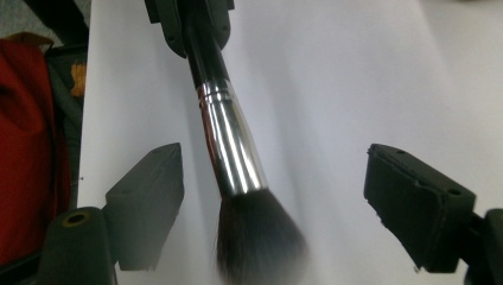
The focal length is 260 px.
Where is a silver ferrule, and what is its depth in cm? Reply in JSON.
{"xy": [237, 170], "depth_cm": 10.0}
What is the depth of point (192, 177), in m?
0.18
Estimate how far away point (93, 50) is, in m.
0.21
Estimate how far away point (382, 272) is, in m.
0.16
